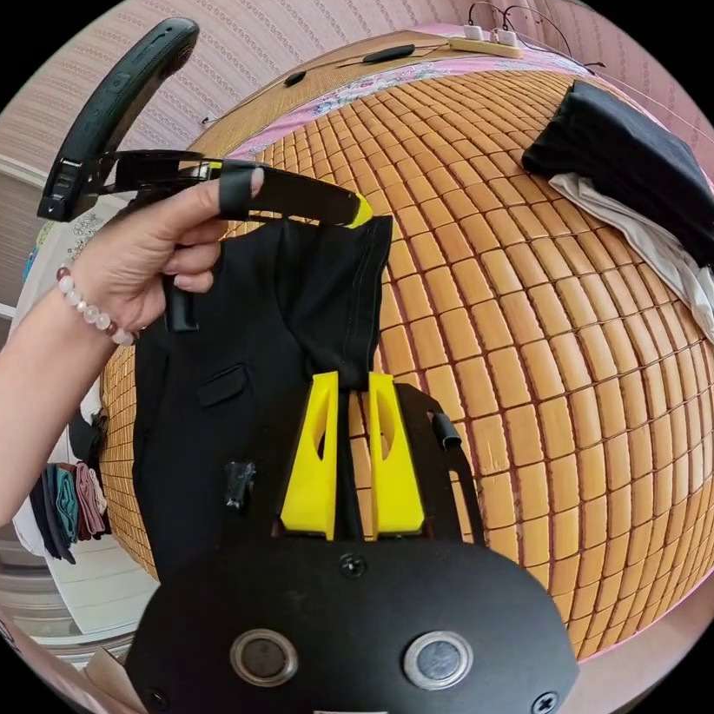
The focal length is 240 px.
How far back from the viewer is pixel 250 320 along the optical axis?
26.8 cm

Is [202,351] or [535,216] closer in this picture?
[535,216]

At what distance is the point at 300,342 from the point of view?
229 mm

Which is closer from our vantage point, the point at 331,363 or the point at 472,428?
the point at 472,428

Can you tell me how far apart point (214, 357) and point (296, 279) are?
0.490 ft

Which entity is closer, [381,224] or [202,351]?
[381,224]

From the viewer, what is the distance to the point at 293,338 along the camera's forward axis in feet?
0.769

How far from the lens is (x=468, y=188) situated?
7.87 inches

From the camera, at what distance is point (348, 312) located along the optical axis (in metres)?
0.218

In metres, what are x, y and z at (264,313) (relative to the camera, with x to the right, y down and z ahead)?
(-0.104, -0.050, 0.259)

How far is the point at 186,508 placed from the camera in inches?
10.03

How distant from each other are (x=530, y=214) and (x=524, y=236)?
0.097ft

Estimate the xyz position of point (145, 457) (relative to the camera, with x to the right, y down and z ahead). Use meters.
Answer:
(-0.399, 0.181, 0.326)

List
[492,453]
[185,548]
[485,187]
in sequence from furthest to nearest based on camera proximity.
1. [185,548]
2. [485,187]
3. [492,453]

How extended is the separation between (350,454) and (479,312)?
0.502ft

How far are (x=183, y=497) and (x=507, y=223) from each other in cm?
51.0

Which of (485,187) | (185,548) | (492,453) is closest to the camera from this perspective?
(492,453)

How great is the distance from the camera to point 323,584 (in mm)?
36

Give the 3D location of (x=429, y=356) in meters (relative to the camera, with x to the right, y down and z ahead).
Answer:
(0.056, -0.001, 0.183)

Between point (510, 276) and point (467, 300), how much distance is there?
43 millimetres

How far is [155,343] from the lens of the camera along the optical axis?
1.251 feet

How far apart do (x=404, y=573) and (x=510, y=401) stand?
0.495 feet

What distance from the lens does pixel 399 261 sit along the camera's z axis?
0.701 feet
